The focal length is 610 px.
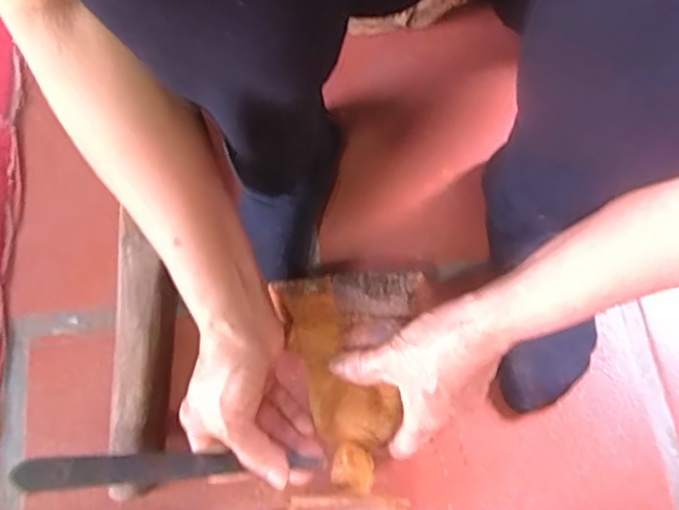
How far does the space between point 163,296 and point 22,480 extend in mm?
163

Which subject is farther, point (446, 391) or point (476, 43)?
point (476, 43)

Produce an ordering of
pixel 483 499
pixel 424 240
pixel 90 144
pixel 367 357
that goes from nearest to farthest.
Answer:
pixel 90 144, pixel 367 357, pixel 483 499, pixel 424 240

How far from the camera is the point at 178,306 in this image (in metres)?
0.51

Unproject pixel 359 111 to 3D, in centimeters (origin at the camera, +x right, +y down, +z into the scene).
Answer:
(1.8, -13.3, 56.0)

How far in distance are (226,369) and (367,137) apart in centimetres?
26.7

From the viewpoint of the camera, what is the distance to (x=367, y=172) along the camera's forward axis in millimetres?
549

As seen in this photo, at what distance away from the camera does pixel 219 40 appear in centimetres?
23.4

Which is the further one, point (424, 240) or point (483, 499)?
point (424, 240)

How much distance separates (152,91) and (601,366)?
0.39 m

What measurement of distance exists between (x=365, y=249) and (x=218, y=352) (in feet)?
0.63

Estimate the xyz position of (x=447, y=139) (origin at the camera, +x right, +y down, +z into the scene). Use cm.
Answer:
(9.8, -10.5, 55.0)

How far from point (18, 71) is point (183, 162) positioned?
33.6 centimetres

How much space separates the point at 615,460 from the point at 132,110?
1.388ft

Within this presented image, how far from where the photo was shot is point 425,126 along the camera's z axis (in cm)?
55.6

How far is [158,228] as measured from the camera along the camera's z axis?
35.9 cm

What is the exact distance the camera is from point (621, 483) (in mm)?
459

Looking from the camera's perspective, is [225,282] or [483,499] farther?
[483,499]

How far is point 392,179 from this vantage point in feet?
1.80

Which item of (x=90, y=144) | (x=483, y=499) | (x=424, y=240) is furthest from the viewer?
(x=424, y=240)

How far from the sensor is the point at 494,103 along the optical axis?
0.55 m

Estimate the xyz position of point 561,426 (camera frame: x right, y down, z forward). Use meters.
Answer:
(0.174, 0.134, 0.473)

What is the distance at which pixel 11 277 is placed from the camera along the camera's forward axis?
52.8 cm
